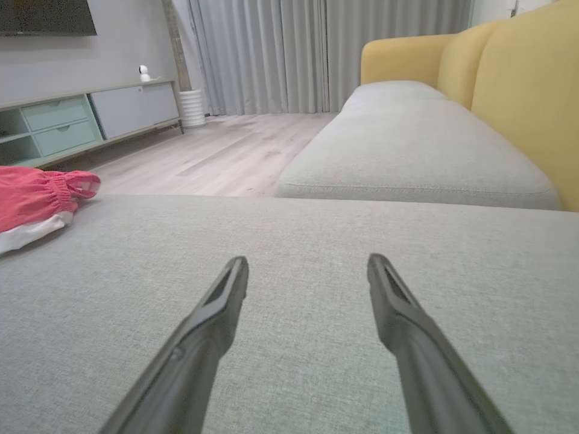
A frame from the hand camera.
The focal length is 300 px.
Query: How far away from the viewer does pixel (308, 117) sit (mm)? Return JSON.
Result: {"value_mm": 3318}
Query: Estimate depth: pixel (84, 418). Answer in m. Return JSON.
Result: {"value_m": 0.169}
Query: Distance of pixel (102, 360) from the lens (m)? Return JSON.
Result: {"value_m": 0.203}
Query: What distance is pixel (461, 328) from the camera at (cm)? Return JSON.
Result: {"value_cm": 19.1}
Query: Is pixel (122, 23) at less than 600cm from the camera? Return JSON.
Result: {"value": true}
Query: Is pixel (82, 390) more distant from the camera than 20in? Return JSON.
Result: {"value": false}
